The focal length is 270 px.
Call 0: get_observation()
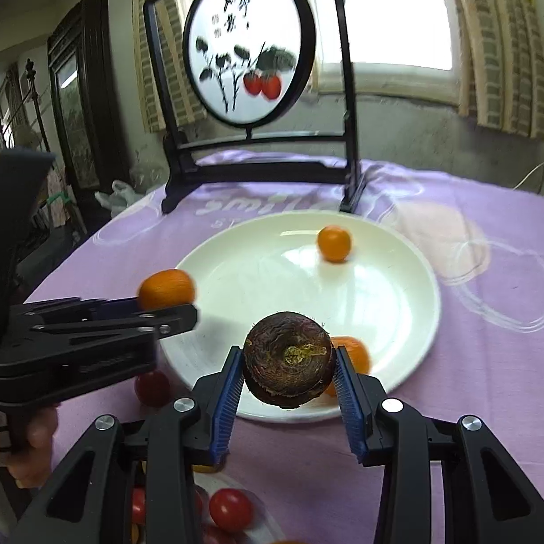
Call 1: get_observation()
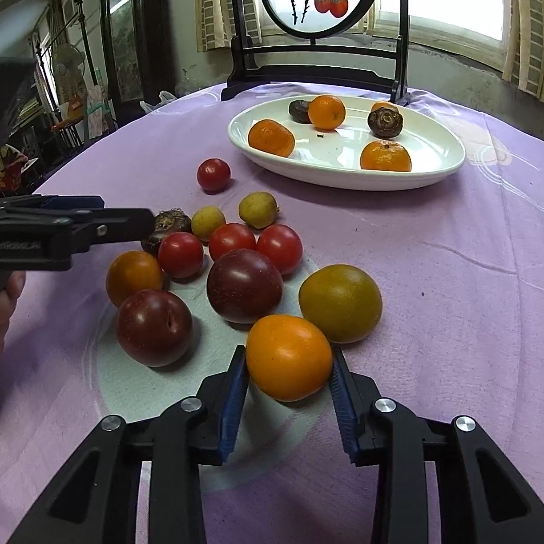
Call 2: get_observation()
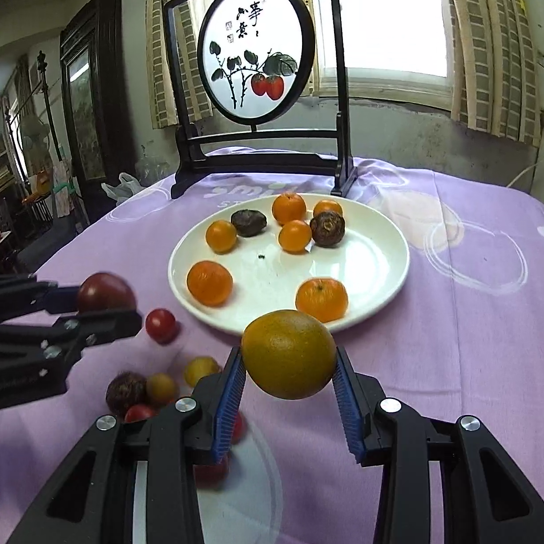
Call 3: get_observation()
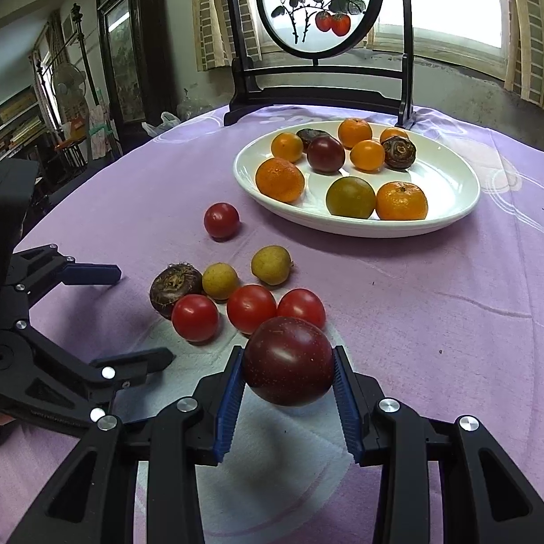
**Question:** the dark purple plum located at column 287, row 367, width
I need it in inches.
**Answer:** 1.5

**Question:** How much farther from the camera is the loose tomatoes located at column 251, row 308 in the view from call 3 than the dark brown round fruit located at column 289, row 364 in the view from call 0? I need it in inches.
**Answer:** 1.9

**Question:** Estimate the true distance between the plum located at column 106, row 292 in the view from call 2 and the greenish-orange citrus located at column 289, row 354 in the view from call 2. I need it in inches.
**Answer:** 4.4

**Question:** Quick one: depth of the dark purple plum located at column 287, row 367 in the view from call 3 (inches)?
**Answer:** 4.0

